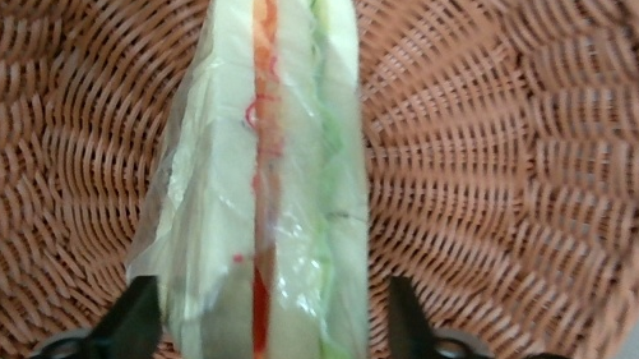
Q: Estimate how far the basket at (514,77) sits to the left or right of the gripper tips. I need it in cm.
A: 9.9 cm to the right.
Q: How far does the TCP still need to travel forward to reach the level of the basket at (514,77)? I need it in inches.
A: Roughly 2.3 in.
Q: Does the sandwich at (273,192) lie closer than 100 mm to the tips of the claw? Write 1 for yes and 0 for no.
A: 1
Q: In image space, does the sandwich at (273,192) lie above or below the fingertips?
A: Above.
